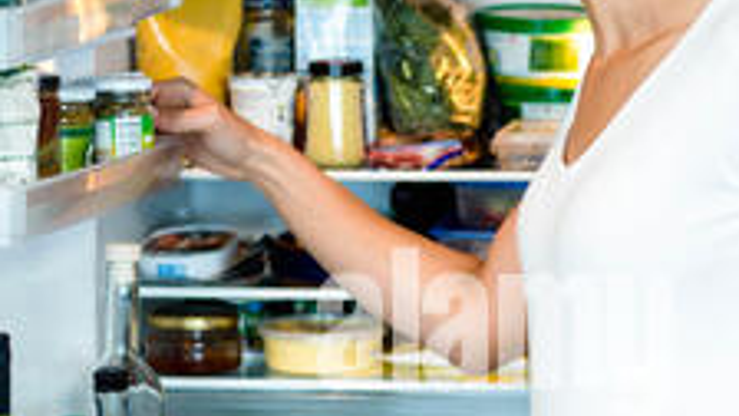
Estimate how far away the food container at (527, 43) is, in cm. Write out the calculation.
Opposite edges: (482, 43), (592, 43)
Actual span ~ 12.4 cm
Span in the image = 592 - 482 = 110 px
Focal length ~ 2190 px
Depth = focal length * actual span / span in the image = 2190 * 12.4 / 110 = 246.9 cm
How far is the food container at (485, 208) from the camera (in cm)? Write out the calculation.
Opposite edges: (456, 196), (520, 196)
Actual span ~ 7.5 cm
Span in the image = 520 - 456 = 64 px
Depth = focal length * actual span / span in the image = 2190 * 7.5 / 64 = 256.6 cm
